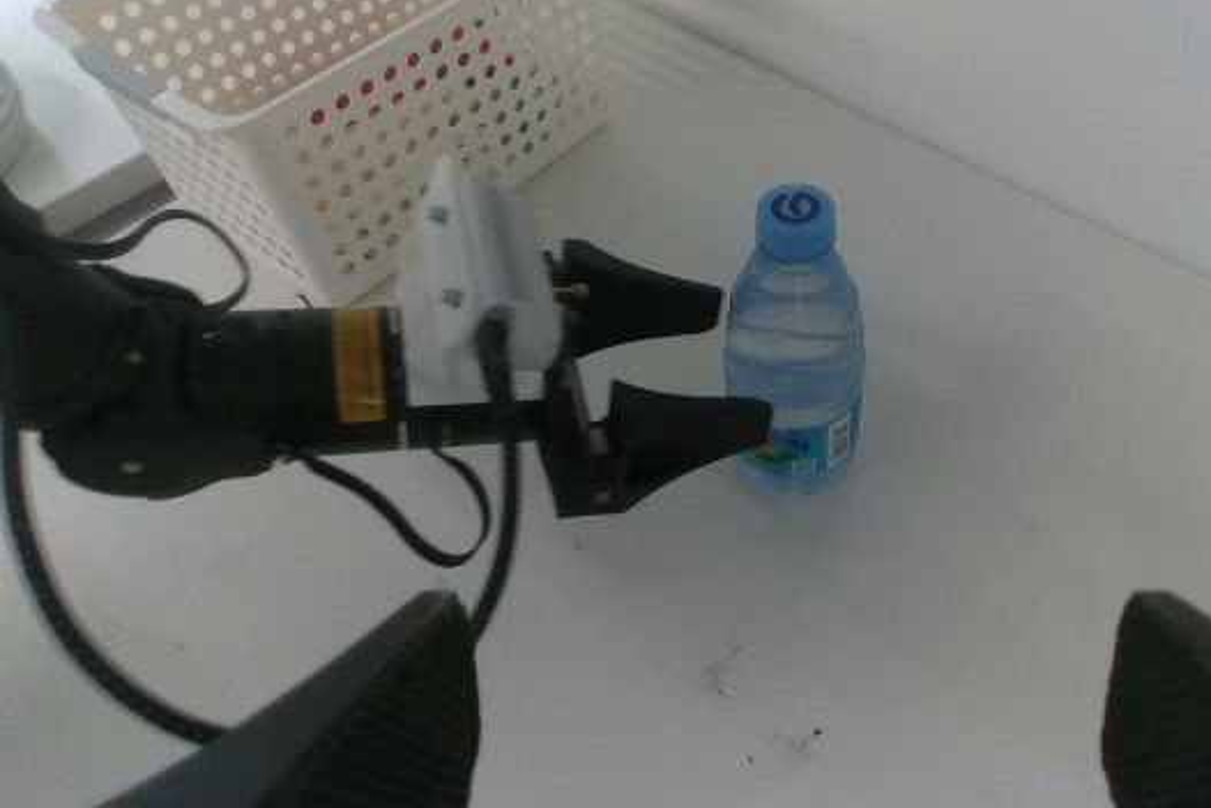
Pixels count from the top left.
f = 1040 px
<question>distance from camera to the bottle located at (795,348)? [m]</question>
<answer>0.436 metres</answer>
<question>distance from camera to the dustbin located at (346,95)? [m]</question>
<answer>0.525 metres</answer>
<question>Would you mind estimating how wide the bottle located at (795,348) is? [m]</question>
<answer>0.060 metres</answer>
